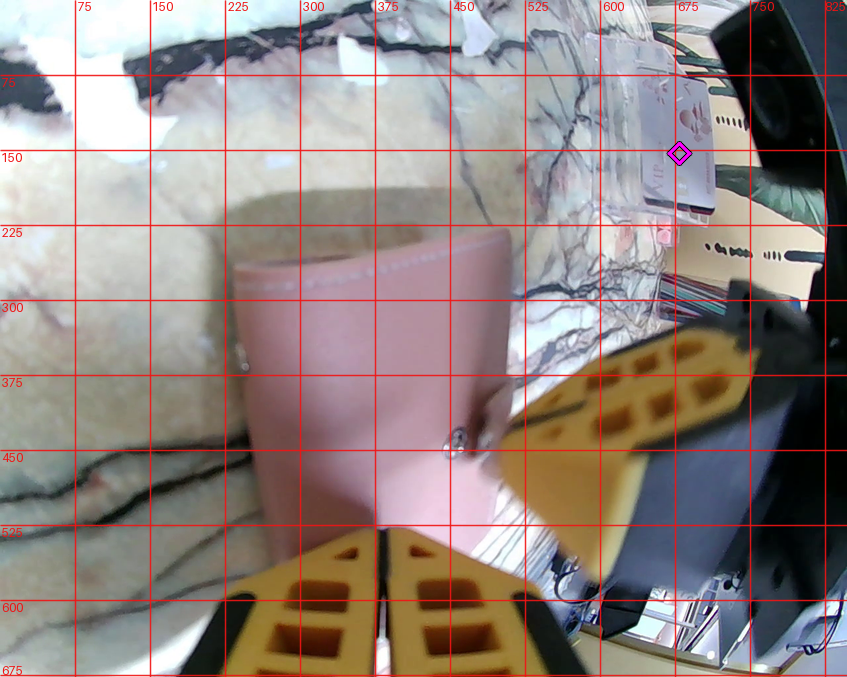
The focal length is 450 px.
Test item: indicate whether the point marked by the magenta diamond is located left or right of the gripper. Right, I think.
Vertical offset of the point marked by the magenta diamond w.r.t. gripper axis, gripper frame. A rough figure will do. I'd say 8 centimetres up.
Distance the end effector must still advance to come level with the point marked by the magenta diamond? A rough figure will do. 16 centimetres forward.
